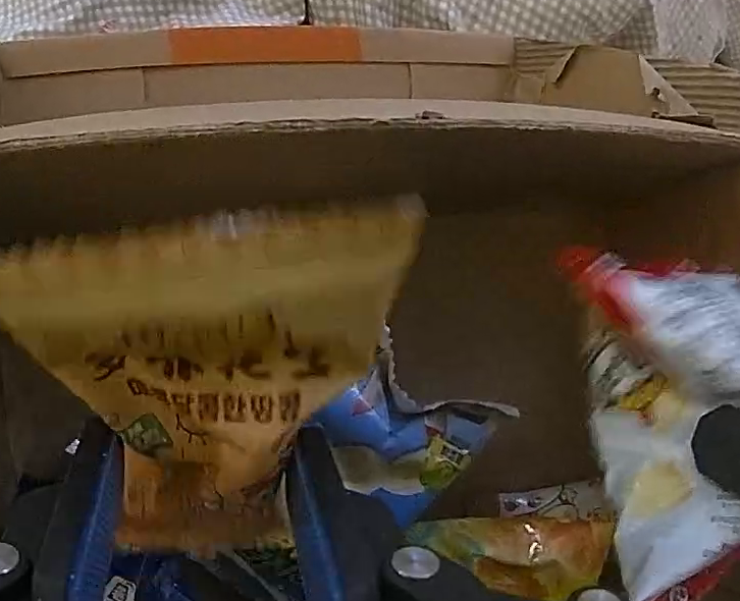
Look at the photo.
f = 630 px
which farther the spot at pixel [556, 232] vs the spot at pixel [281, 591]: spot at pixel [556, 232]
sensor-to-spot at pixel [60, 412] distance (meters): 0.197
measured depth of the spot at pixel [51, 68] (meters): 0.254
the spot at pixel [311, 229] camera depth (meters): 0.115
